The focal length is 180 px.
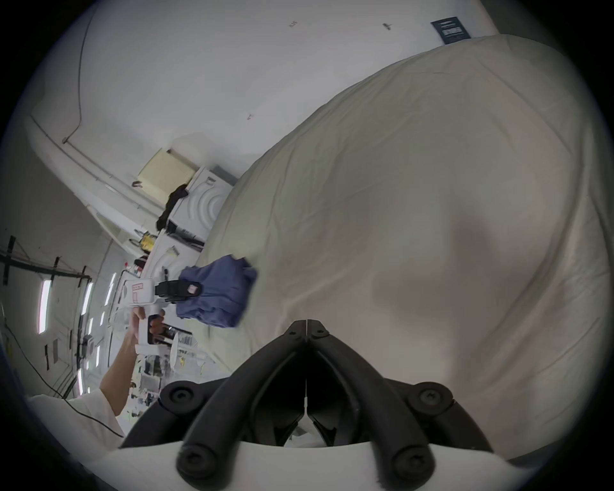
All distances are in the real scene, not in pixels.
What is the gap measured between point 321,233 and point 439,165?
0.674ft

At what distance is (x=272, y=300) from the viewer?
12.03 inches

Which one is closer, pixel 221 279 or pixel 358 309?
pixel 358 309

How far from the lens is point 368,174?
0.890 ft

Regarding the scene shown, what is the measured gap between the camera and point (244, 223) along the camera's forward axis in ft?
2.050

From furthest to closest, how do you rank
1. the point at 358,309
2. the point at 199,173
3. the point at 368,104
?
1. the point at 199,173
2. the point at 368,104
3. the point at 358,309

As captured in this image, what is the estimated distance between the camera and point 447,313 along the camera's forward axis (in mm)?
121

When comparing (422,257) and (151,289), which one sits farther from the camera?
(151,289)

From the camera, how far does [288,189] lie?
1.553 ft

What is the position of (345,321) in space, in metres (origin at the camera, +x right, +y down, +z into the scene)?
(0.044, 0.087, 0.192)

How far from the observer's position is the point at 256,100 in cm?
86.2

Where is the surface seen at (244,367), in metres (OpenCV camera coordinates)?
(-0.026, 0.051, 0.062)

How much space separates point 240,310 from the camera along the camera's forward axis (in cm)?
36.2

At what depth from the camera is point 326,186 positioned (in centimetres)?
34.5

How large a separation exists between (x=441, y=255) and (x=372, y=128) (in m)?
0.318

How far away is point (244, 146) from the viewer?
120.9cm

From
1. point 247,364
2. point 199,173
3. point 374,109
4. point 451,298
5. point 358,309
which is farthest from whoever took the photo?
point 199,173

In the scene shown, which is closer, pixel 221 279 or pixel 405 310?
pixel 405 310

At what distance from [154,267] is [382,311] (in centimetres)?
131.5

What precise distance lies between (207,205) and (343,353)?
1.486m

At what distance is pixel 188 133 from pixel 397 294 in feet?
5.739

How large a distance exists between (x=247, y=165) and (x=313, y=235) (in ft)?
4.498

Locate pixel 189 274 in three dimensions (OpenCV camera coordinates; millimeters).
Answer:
(-320, 78, 424)
